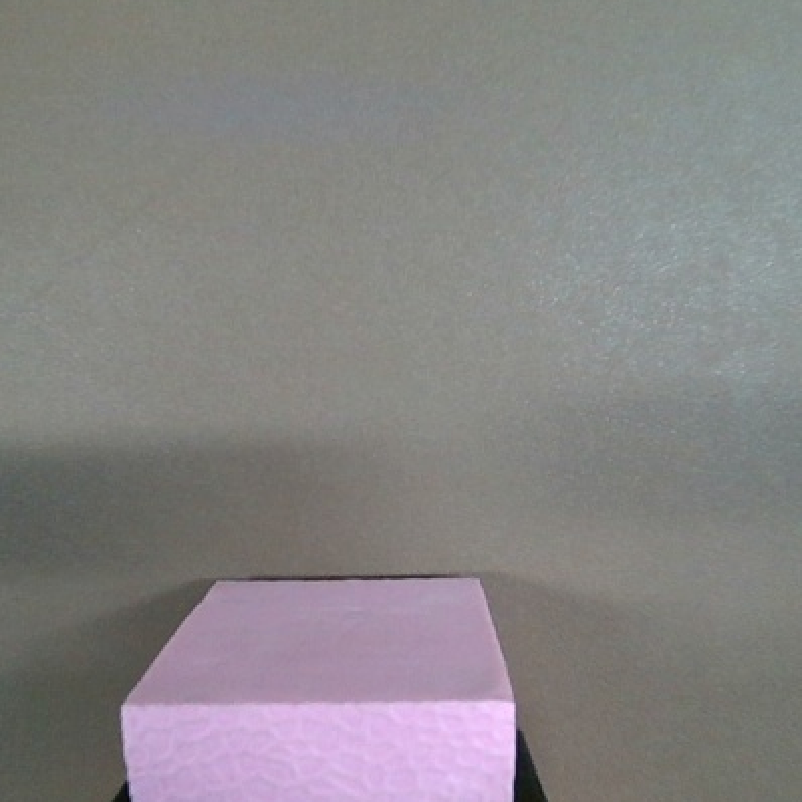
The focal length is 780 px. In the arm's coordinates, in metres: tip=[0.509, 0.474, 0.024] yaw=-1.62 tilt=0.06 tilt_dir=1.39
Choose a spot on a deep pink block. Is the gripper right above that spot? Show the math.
Deep pink block: pixel (321, 726)
Going straight down, the gripper lands at: (340, 760)
Gap right in the image ≈ 0.003 m
Gap up in the image ≈ 0.027 m
Image right, in the arm's axes = (cos(yaw), sin(yaw)) = (cos(-1.62), sin(-1.62)) = (-0.049, -0.999)
Image up, in the arm's axes = (-sin(yaw), cos(yaw)) = (0.999, -0.049)
Move = gap right × image right + gap up × image up = 0.003 × (-0.049, -0.999) + 0.027 × (0.999, -0.049) = (0.027, -0.004) m
Goal = tip + move = (0.509, 0.474) + (0.027, -0.004) = (0.536, 0.470) m
Distance to move = √(0.027² + (-0.004)²) = 0.027 m
Lined up (within 0.02 m)? 0.027 ≥ 0.02, so no
